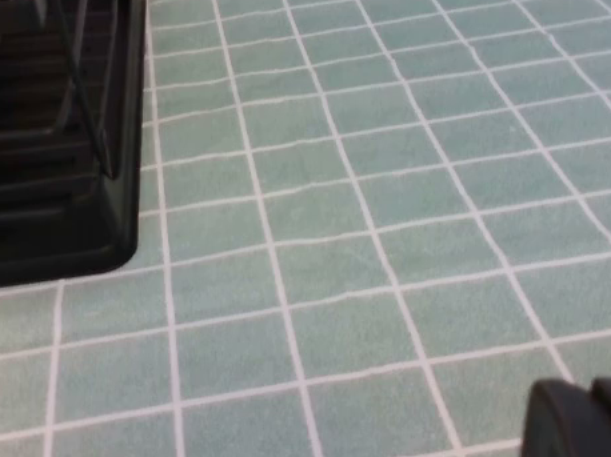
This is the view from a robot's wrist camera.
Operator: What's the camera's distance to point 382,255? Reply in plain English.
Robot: In this image, the depth of point 382,255 is roughly 31 centimetres.
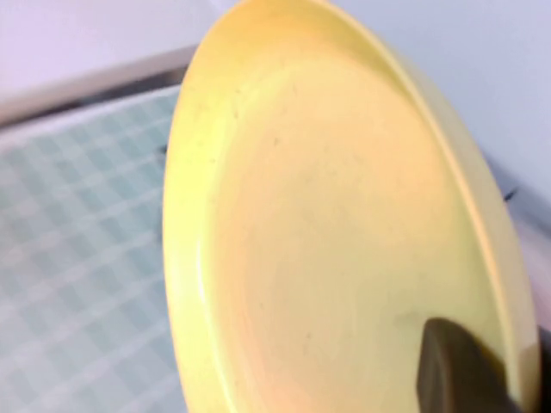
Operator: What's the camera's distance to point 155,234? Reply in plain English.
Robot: In this image, the depth of point 155,234 is roughly 59 centimetres.
